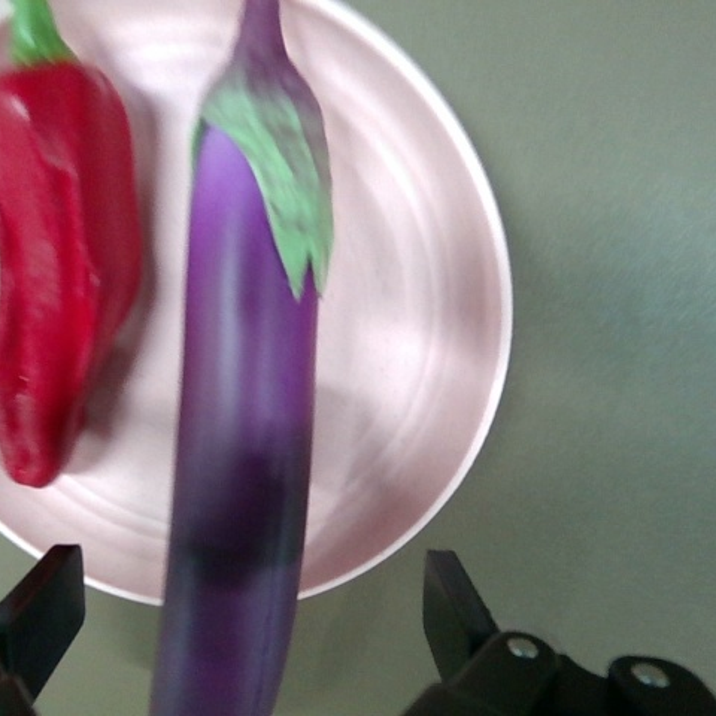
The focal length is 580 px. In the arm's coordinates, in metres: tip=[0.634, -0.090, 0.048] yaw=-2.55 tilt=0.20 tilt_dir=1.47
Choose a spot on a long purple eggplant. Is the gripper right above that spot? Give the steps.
Long purple eggplant: pixel (261, 217)
Spot straight below the gripper: (254, 582)
Gap right in the picture ≈ 0.008 m
Gap up in the picture ≈ 0.100 m
Picture right, in the arm's axes = (cos(yaw), sin(yaw)) = (cos(-2.55), sin(-2.55)) = (-0.830, -0.558)
Picture up, in the arm's axes = (-sin(yaw), cos(yaw)) = (0.558, -0.830)
Move = gap right × picture right + gap up × picture up = 0.008 × (-0.830, -0.558) + 0.100 × (0.558, -0.830) = (0.049, -0.087) m
Goal = tip + move = (0.634, -0.090) + (0.049, -0.087) = (0.683, -0.177) m
Distance to move = √(0.049² + (-0.087)²) = 0.100 m
Lined up (within 0.02 m)? 0.100 ≥ 0.02, so no
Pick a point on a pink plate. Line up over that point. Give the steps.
Pink plate: pixel (416, 302)
Spot straight below the gripper: (254, 582)
Gap right in the picture ≈ 0.046 m
Gap up in the picture ≈ 0.075 m
Picture right, in the arm's axes = (cos(yaw), sin(yaw)) = (cos(-2.55), sin(-2.55)) = (-0.830, -0.558)
Picture up, in the arm's axes = (-sin(yaw), cos(yaw)) = (0.558, -0.830)
Move = gap right × picture right + gap up × picture up = 0.046 × (-0.830, -0.558) + 0.075 × (0.558, -0.830) = (0.004, -0.088) m
Goal = tip + move = (0.634, -0.090) + (0.004, -0.088) = (0.638, -0.178) m
Distance to move = √(0.004² + (-0.088)²) = 0.088 m
Lined up to begin with (within 0.02 m)? 0.088 ≥ 0.02, so no
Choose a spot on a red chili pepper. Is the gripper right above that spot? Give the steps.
Red chili pepper: pixel (49, 118)
Spot straight below the gripper: (254, 582)
Gap right in the picture ≈ -0.050 m
Gap up in the picture ≈ 0.126 m
Picture right, in the arm's axes = (cos(yaw), sin(yaw)) = (cos(-2.55), sin(-2.55)) = (-0.830, -0.558)
Picture up, in the arm's axes = (-sin(yaw), cos(yaw)) = (0.558, -0.830)
Move = gap right × picture right + gap up × picture up = -0.050 × (-0.830, -0.558) + 0.126 × (0.558, -0.830) = (0.112, -0.077) m
Goal = tip + move = (0.634, -0.090) + (0.112, -0.077) = (0.746, -0.167) m
Distance to move = √(0.112² + (-0.077)²) = 0.136 m
Lined up (within 0.02 m)? 0.136 ≥ 0.02, so no
